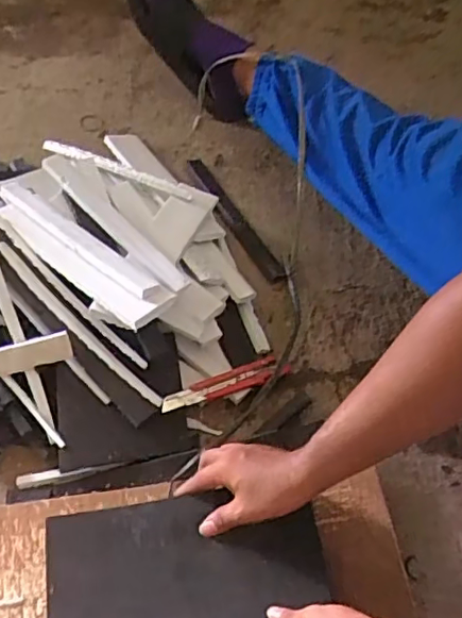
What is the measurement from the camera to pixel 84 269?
76.1cm

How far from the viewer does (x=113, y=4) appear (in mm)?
1165

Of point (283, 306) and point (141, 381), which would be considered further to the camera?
point (283, 306)

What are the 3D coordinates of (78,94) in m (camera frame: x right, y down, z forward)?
(-0.270, -0.378, 1.106)

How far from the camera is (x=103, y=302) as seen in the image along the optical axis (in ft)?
2.381

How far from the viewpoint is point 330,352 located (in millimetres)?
816

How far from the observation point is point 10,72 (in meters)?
1.106

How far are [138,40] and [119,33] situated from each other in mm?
52

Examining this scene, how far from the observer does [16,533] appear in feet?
2.263

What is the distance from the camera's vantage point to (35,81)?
3.613 feet

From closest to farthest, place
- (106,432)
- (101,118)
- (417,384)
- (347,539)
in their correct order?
(417,384)
(347,539)
(106,432)
(101,118)

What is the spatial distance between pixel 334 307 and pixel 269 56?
387 millimetres

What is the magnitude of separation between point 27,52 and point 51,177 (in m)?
0.415

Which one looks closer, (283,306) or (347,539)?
(347,539)

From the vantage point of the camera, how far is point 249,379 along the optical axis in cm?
77.4

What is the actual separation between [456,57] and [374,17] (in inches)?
6.85

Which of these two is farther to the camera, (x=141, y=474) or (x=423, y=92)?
(x=423, y=92)

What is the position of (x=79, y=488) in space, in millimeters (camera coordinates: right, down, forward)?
(-180, 212, 720)

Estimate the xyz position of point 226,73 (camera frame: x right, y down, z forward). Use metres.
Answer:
(-0.007, -0.363, 0.975)

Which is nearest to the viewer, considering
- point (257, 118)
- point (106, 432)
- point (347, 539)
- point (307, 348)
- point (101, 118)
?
point (347, 539)

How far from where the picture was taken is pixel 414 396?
1.733ft

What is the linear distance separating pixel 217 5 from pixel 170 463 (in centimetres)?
94.7

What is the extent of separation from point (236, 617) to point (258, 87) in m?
0.720
